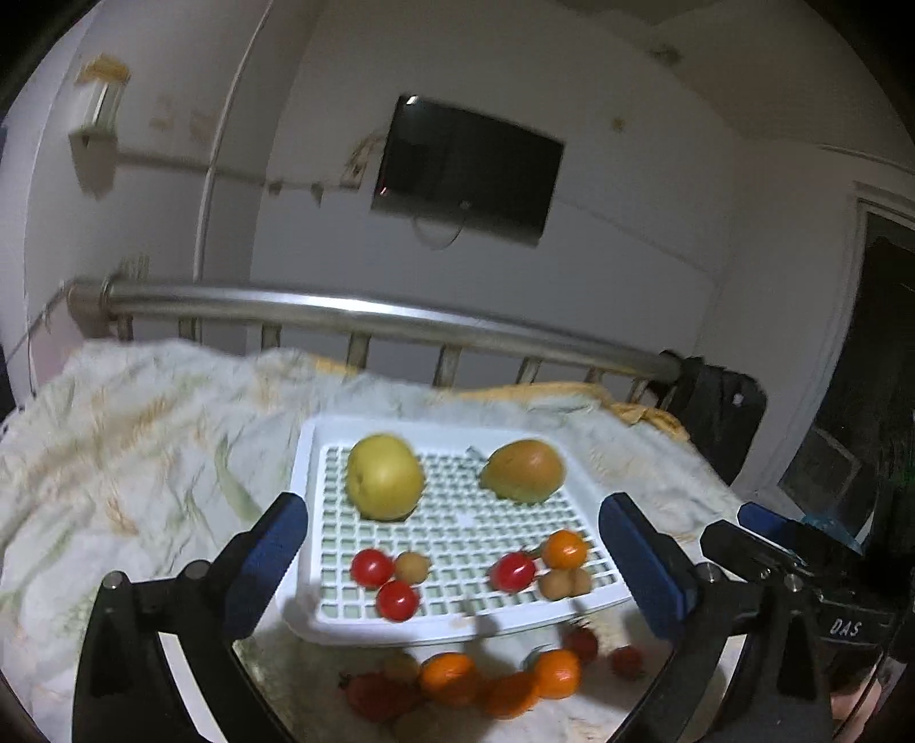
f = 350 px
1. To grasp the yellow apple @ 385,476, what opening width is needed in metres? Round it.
0.07 metres
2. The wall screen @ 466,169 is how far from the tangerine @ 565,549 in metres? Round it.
1.41 metres
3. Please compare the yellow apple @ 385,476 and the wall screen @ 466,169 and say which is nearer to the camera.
the yellow apple
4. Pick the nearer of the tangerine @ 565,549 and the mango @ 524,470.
the tangerine
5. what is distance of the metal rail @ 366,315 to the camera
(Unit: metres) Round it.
0.47 metres
